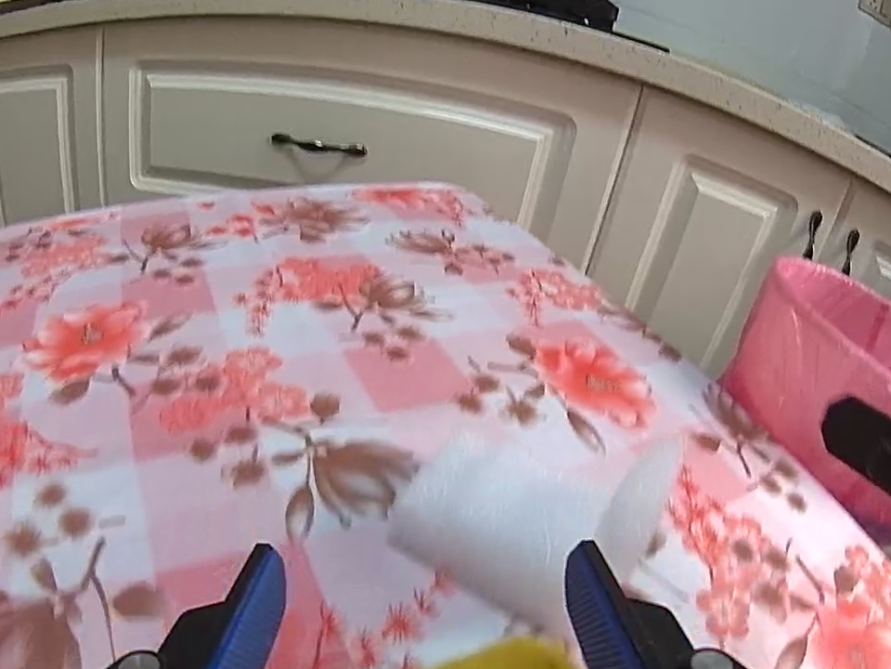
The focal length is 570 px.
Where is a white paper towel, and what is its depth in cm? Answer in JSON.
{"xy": [487, 517], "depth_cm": 18.6}
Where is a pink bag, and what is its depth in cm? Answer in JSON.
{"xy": [818, 341], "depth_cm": 29.4}
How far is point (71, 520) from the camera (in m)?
0.19
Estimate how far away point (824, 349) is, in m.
0.29
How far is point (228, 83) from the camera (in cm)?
62.4
